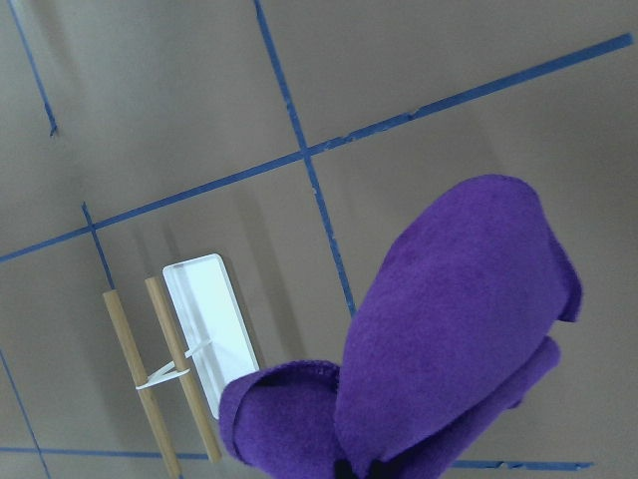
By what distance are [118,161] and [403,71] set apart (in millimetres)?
433

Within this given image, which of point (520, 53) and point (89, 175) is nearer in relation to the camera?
point (520, 53)

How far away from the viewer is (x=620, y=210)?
0.41m

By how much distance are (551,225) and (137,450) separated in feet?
2.53

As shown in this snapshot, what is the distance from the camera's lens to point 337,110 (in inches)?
19.87

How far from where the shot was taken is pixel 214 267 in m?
0.64

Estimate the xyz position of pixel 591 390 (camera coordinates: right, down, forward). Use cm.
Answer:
(26.9, 15.1, 45.6)

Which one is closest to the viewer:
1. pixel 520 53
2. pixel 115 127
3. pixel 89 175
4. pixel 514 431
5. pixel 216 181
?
pixel 520 53

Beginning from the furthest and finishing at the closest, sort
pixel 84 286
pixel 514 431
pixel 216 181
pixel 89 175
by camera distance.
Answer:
1. pixel 84 286
2. pixel 89 175
3. pixel 216 181
4. pixel 514 431

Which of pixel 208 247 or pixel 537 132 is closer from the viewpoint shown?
pixel 537 132

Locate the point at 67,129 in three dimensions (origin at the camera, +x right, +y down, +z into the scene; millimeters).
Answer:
(-385, -166, 701)

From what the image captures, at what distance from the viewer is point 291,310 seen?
0.60m

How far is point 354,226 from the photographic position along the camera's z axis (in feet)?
1.73

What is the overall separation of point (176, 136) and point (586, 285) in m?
0.51

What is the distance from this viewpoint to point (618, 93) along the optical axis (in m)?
0.39

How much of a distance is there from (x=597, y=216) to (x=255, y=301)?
40.8 cm

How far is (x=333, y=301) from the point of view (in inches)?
22.25

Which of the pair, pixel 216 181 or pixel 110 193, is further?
pixel 110 193

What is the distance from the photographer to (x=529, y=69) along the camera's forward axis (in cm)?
41.5

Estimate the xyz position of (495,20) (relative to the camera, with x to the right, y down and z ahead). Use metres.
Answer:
(0.159, -0.197, 0.418)

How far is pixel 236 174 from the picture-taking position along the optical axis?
0.58m

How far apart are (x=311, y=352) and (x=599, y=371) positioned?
32.1cm

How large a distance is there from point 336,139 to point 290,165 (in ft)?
0.22
